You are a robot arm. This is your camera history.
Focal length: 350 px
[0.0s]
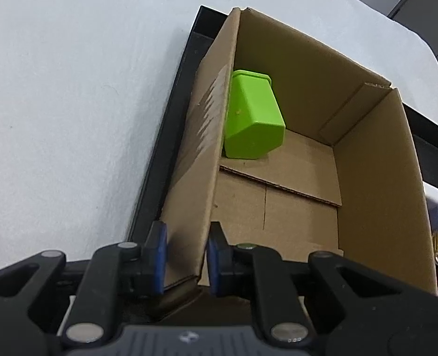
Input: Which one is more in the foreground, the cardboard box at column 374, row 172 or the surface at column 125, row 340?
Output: the surface at column 125, row 340
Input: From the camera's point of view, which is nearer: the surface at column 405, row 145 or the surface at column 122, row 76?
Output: the surface at column 405, row 145
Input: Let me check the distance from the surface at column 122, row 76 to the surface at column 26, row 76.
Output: around 8.4 cm
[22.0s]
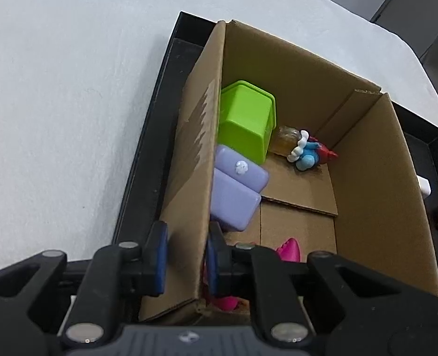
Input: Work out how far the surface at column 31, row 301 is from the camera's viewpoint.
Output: around 6.4 cm
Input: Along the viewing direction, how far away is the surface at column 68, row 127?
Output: around 24.9 cm
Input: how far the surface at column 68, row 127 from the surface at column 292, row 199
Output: around 18.8 cm
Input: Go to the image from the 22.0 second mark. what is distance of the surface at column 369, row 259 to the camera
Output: around 24.4 cm
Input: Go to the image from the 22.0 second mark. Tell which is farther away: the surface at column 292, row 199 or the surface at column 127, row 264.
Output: the surface at column 292, row 199
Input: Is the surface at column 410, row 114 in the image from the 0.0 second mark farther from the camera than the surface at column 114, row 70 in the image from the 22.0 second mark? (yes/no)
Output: yes
